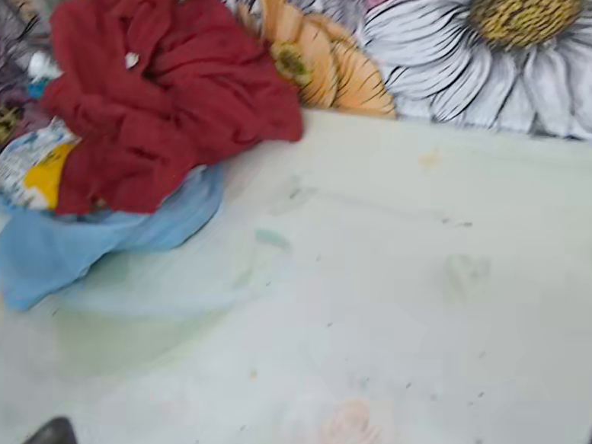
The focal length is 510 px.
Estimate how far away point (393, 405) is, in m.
0.370
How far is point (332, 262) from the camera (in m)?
0.468
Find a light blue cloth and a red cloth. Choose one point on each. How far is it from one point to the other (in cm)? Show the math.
Light blue cloth: at (48, 248), depth ~ 48.4 cm
Red cloth: at (170, 131), depth ~ 47.9 cm
Offset across the image ~ 15.5 cm
Depth offset = 48.4 - 47.9 = 0.5 cm
Straight-line distance = sqrt(offset across the image**2 + depth offset**2) = sqrt(15.5**2 + 0.5**2) = 15.5 cm
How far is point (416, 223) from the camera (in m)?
0.484
